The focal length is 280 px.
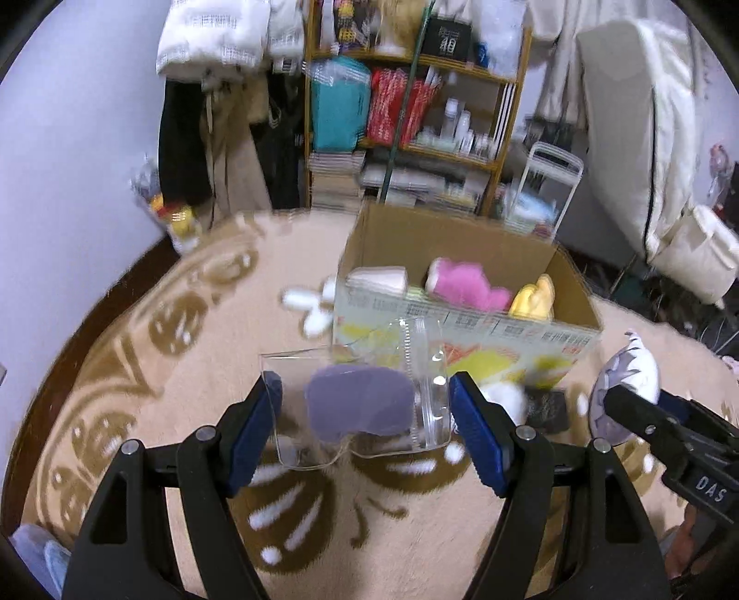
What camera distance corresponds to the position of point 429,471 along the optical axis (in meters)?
0.215

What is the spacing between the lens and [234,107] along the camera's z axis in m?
0.703

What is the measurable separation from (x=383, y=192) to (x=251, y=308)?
680 mm

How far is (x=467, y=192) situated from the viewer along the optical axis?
979 millimetres

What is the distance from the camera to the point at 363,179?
961 millimetres

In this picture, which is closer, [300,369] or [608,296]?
[300,369]

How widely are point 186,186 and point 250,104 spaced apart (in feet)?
1.158

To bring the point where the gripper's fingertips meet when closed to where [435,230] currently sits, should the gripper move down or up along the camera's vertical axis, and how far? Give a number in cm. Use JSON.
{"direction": "up", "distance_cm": 11.4}

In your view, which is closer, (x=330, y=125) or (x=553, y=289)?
(x=553, y=289)

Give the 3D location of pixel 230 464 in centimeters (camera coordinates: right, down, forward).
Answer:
(-3.7, 4.5, 6.2)

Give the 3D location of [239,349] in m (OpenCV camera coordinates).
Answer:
(-0.136, 0.052, 0.281)

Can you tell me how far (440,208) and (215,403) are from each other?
0.991 m

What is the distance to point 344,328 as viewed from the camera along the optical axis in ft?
0.739

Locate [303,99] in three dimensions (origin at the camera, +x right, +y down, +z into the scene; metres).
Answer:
(-0.232, -0.752, 0.849)

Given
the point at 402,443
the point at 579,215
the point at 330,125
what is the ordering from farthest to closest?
the point at 579,215
the point at 330,125
the point at 402,443

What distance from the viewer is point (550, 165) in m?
0.635

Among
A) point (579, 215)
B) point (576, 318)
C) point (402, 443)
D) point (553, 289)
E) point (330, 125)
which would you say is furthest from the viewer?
point (579, 215)

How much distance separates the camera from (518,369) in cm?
23.4

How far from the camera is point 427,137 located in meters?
0.864

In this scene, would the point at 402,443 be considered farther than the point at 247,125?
No

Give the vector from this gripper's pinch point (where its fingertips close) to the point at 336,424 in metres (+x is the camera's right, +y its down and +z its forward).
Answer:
(-0.010, 0.010, -0.035)

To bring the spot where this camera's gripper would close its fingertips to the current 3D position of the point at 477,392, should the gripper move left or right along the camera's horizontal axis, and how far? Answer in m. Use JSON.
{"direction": "right", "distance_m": 0.042}

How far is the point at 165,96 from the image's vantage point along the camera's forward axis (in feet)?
1.783

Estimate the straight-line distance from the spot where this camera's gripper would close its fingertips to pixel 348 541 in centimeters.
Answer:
16.4

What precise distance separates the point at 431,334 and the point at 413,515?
18.2 centimetres

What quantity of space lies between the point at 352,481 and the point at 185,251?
109.8 centimetres

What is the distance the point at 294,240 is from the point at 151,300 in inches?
9.79
